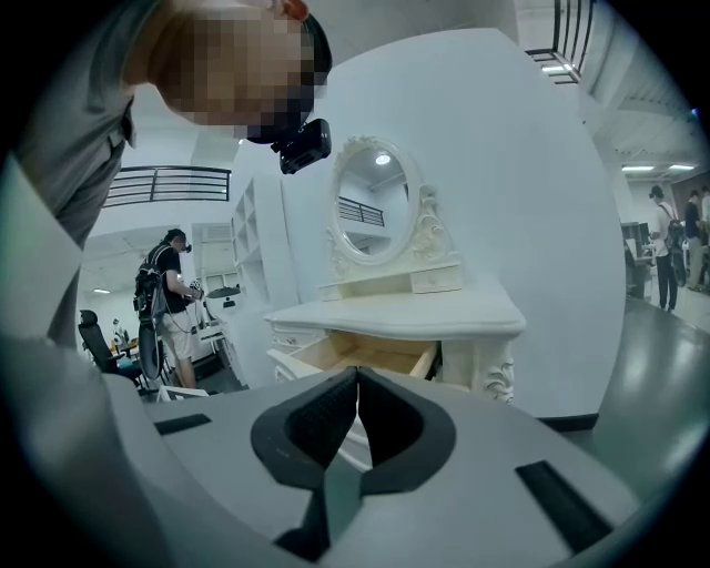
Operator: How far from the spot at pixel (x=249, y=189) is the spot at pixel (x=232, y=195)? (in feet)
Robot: Approx. 6.5 feet
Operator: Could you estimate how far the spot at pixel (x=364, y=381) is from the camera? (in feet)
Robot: Approx. 0.3 feet
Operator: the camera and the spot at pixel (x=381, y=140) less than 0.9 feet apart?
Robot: No
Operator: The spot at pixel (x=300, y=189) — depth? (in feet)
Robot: Approx. 3.8 feet
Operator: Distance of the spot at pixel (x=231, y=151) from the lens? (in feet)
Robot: Approx. 9.1 feet
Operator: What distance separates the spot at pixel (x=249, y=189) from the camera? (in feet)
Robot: Approx. 4.1 feet
